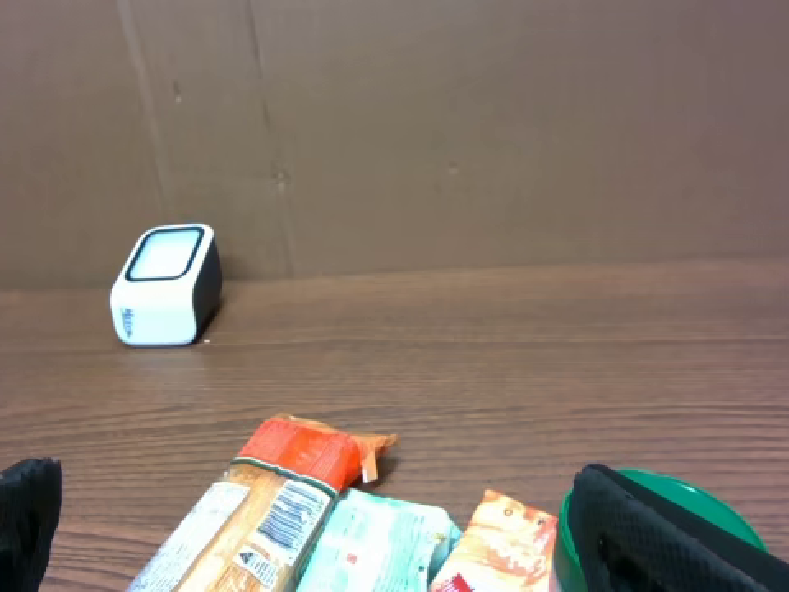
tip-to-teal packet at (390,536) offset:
Right: 3.7 centimetres; down: 15.6 centimetres; forward: 12.5 centimetres
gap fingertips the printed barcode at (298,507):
20.9 centimetres
